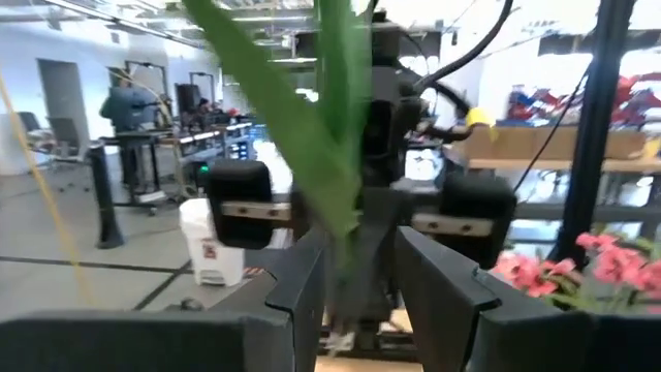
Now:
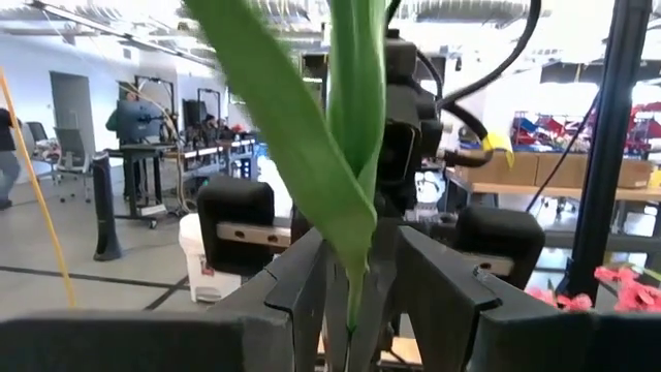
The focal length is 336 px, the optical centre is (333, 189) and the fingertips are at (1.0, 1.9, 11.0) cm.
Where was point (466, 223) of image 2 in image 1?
[447, 191]
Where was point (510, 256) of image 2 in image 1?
[489, 218]
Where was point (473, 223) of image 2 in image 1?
[453, 190]
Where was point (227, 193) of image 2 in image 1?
[230, 172]
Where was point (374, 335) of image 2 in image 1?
[372, 304]
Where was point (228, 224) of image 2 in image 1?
[231, 203]
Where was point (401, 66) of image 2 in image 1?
[386, 47]
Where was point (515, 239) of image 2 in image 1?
[491, 201]
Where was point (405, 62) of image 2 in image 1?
[389, 43]
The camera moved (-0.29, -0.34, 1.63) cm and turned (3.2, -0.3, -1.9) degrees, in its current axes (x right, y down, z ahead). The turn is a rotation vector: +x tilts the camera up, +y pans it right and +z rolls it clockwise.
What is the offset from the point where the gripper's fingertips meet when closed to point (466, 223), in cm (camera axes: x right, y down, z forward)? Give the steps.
In image 1: (447, 191)
Lens distortion: small
Corrected for the turn = (447, 191) rotated by (-3.2, 0.3, 1.9) degrees = (449, 214)
Parallax in x = 449 - 466 = -17 px
Pixels from centre = 449 - 333 = 116 px
Depth = (focal length * move right - pixels from centre * move ahead) / parallax = (336 * (-0.29) - 116 * 1.63) / (-17) = (-97.44 - 189.08) / (-17) = -286.52 / (-17) = 16.9 cm
Right of the camera = (x - centre x) * depth / focal length = (466 - 333) * 16.9 / 336 = 6.7 cm
Down from the camera = (y - centre y) * depth / focal length = (223 - 189) * 16.9 / 336 = 1.7 cm
Offset = (right, down, depth) - fingertips = (6.7, 1.7, 16.9) - (1.0, 1.9, 11.0) = (5.7, -0.2, 5.9) cm
Between the fingers? no
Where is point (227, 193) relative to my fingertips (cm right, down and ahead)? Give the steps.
In image 1: (230, 172)
Lens distortion: small
Corrected for the turn = (230, 172) rotated by (-3.2, 0.3, 1.9) degrees = (232, 187)
Parallax in y = 187 - 193 = -6 px, too small to triangulate
Depth: about 18.8 cm
Right of the camera = (x - centre x) * depth / focal length = (227 - 333) * 18.8 / 336 = -5.9 cm
Down from the camera = (y - centre y) * depth / focal length = (193 - 189) * 18.8 / 336 = 0.2 cm
Offset = (right, down, depth) - fingertips = (-5.9, 0.2, 18.8) - (1.0, 1.9, 11.0) = (-6.9, -1.7, 7.8) cm
Between the fingers? no
